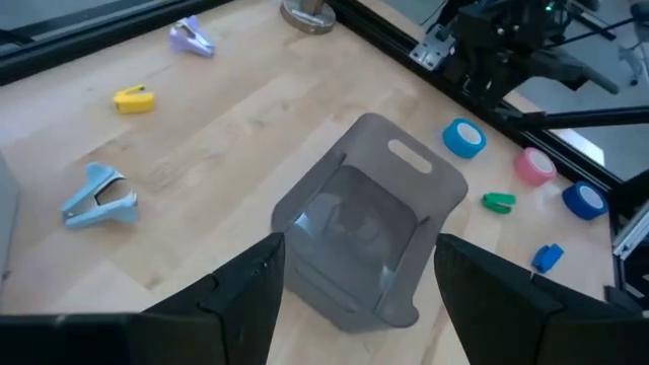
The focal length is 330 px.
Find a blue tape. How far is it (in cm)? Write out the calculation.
Position in the image: (464, 146)
Edges: (450, 124), (478, 152)
Size in pixels = sqrt((478 - 450)^2 + (152 - 124)^2) = 40 px
Actual size ≈ 6.0 cm
Distance = focal length * actual size / size in pixels = 330 * 6.0 / 40 = 49.5 cm
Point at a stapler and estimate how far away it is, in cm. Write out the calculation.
Position in the image: (120, 209)
Edges: (94, 162), (100, 220)
Size in pixels = sqrt((100 - 94)^2 + (220 - 162)^2) = 58 px
Actual size ≈ 5.1 cm
Distance = focal length * actual size / size in pixels = 330 * 5.1 / 58 = 29.0 cm
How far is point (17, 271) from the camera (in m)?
0.24
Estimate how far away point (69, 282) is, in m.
0.25
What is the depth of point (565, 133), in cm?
66.2
